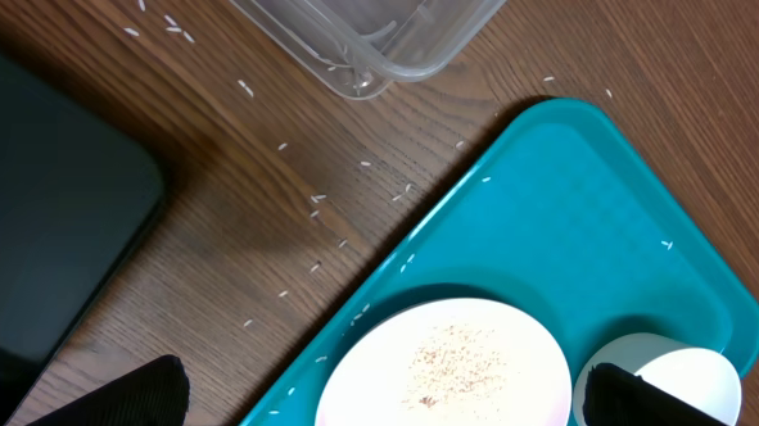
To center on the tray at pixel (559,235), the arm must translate right.
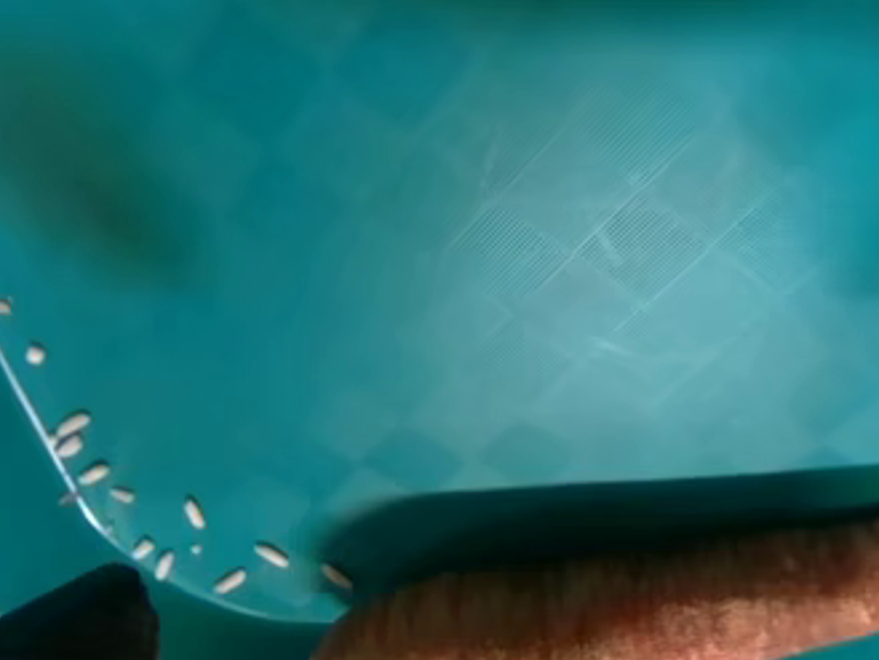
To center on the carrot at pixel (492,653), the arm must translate left.
